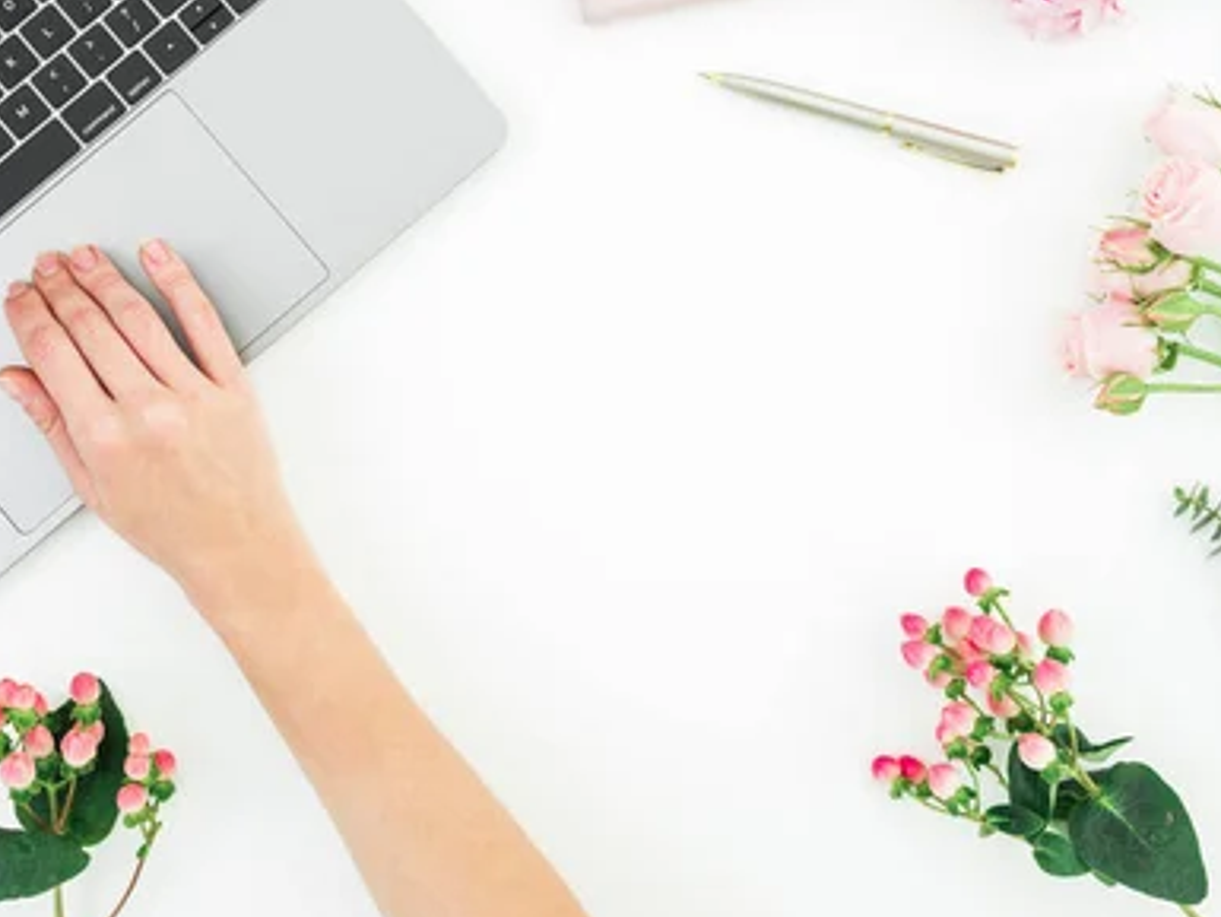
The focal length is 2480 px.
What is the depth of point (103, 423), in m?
0.983
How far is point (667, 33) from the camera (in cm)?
102.9
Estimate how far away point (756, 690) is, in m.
1.007
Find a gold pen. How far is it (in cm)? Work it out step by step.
Location: (883, 122)
Opposite edges: (702, 74), (1016, 163)
Size in pixels = sqrt((1016 - 702)^2 + (163 - 74)^2) = 326 px
Physical size: about 13.3 cm
Depth = focal length * physical size / size in pixels = 2480 * 13.3 / 326 = 101.2 cm
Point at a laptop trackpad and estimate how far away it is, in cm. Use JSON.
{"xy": [115, 220], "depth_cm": 99.7}
